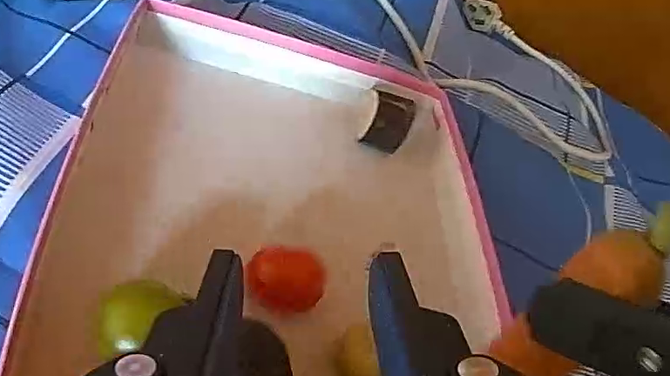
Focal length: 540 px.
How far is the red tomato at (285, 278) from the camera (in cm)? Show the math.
Actual size ≈ 2.6 cm
Endpoints: (280, 311), (290, 248)
Apparent size = √((290 - 280)² + (311 - 248)²) = 64 px
Distance from the camera = focal length × actual size / apparent size = 540 × 2.6 / 64 = 21.9 cm
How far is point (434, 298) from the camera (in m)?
0.241
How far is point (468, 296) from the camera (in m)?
0.238
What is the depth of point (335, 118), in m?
0.304
